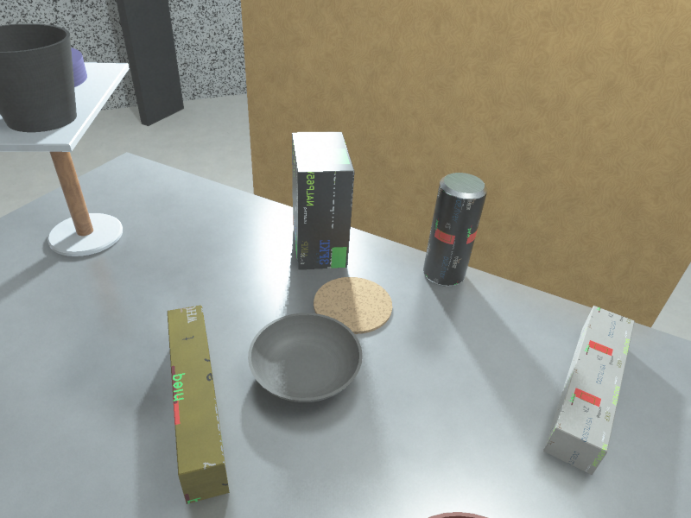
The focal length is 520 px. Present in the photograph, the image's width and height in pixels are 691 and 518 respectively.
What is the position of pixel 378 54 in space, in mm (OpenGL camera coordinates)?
(61, 374, -946)

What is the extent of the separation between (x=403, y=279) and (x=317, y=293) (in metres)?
0.11

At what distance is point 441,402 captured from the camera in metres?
0.50

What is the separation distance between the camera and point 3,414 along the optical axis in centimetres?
46.8

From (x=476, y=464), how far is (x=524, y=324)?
19.8 centimetres

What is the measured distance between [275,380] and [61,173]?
1.182 ft

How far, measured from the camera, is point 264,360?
520mm

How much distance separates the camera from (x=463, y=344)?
22.26 inches

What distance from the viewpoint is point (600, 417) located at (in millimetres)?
455

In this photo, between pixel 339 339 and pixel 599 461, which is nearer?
pixel 599 461

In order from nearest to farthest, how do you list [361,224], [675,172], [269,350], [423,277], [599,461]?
[599,461]
[269,350]
[423,277]
[675,172]
[361,224]

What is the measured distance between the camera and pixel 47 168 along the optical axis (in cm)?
243.8

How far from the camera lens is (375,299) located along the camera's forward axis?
0.61 metres

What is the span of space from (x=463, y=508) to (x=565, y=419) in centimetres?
11.9

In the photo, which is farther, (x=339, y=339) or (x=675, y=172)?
(x=675, y=172)

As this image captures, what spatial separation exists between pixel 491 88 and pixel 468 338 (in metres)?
0.51

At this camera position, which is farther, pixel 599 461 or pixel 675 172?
pixel 675 172

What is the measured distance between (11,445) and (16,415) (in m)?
0.03

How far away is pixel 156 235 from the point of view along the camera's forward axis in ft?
2.26

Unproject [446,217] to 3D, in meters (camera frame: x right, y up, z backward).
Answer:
(0.113, 0.047, -0.578)

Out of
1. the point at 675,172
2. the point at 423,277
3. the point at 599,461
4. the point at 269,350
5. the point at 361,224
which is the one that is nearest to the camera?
the point at 599,461

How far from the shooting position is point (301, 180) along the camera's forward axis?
56.9 centimetres

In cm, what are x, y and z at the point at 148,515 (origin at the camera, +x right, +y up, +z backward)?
(-15.5, -20.2, -40.6)
